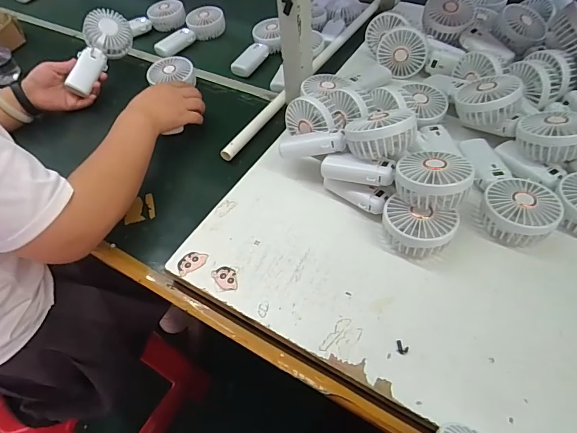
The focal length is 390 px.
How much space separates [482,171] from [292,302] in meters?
0.323

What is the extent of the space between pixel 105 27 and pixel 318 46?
429mm

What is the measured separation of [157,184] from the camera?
637mm

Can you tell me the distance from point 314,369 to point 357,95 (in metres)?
0.373

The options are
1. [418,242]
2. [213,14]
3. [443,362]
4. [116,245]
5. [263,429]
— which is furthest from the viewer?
[263,429]

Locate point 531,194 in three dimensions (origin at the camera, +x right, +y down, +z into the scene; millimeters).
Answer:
(301, -27, 483)

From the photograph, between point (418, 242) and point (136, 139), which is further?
point (136, 139)

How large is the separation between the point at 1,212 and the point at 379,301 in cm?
42.4

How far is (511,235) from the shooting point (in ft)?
1.592

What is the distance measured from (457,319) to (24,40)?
114.1cm

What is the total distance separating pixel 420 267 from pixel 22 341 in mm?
562

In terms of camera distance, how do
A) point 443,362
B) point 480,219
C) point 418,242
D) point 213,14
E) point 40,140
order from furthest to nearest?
point 213,14
point 40,140
point 480,219
point 418,242
point 443,362

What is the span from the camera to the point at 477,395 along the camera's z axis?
389mm

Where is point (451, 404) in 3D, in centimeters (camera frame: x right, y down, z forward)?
(16.0, 18.5, 38.4)

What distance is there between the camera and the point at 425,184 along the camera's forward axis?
0.444 metres

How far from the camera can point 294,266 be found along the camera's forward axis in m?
0.484

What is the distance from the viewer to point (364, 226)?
20.82 inches

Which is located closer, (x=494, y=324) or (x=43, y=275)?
(x=494, y=324)

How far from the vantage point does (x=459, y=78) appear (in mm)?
659

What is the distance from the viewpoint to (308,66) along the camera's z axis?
66.7 cm

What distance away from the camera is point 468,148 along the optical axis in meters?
0.579

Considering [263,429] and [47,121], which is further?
[263,429]

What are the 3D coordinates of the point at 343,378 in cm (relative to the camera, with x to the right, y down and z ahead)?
(5.8, 17.1, 41.2)
